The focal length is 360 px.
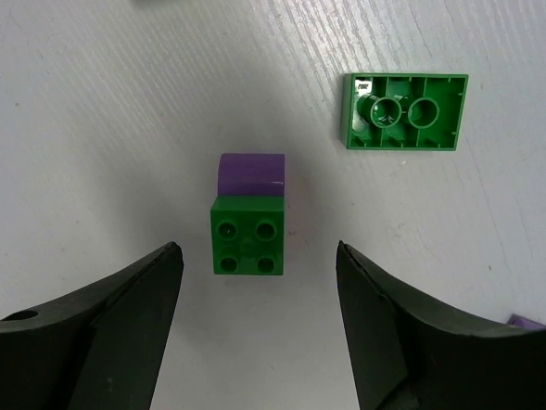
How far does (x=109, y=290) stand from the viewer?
0.303 ft

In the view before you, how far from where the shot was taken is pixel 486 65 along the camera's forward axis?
0.545ft

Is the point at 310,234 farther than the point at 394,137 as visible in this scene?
Yes

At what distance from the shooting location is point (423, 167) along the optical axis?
0.183m

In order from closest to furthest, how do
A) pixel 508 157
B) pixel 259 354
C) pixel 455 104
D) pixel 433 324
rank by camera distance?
pixel 433 324
pixel 455 104
pixel 508 157
pixel 259 354

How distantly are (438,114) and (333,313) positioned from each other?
12.4cm

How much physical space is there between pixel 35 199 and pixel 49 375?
16.3cm

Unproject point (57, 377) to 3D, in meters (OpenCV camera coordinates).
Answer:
(-0.039, 0.031, 0.065)

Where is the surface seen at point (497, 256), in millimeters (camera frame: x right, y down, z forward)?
(124, 29, 199)

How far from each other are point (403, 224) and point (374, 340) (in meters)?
0.111

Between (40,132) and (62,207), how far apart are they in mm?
41

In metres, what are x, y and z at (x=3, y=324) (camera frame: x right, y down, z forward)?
(-0.050, 0.022, 0.067)

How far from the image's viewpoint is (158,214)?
196 mm

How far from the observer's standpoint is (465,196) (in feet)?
0.615

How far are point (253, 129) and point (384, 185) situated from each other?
0.073 m

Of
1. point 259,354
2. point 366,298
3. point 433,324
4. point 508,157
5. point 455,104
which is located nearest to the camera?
point 433,324

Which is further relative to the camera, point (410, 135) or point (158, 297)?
point (410, 135)

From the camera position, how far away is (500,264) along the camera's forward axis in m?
0.201

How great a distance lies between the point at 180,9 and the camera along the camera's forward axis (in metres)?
0.162

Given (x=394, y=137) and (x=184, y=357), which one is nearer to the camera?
(x=394, y=137)

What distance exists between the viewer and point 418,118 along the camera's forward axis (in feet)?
0.529

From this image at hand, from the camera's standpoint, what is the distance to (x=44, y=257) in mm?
207
